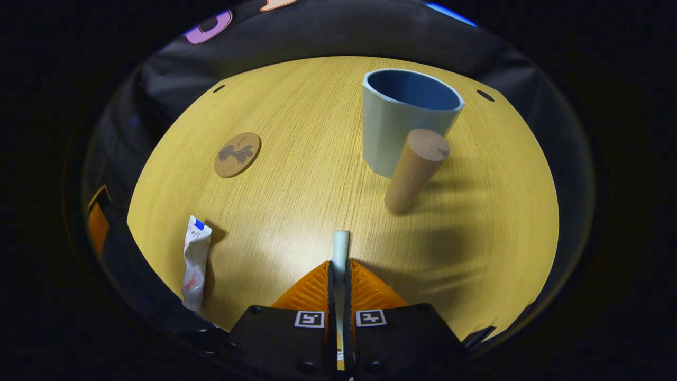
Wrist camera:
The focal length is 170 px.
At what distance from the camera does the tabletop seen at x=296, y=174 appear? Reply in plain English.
The camera sees the tabletop seen at x=296, y=174 at a depth of 8 in.

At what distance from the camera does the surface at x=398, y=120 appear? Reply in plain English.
The camera sees the surface at x=398, y=120 at a depth of 4 in.

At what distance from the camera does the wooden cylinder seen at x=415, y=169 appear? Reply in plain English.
The camera sees the wooden cylinder seen at x=415, y=169 at a depth of 3 in.

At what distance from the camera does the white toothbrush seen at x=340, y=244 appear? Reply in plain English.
The camera sees the white toothbrush seen at x=340, y=244 at a depth of 6 in.

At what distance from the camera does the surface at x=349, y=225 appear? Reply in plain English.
The camera sees the surface at x=349, y=225 at a depth of 6 in.

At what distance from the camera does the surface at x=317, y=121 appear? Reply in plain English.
The camera sees the surface at x=317, y=121 at a depth of 9 in.

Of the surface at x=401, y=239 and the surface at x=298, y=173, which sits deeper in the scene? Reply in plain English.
Comparing the surface at x=401, y=239 with the surface at x=298, y=173, the object at greater depth is the surface at x=298, y=173.

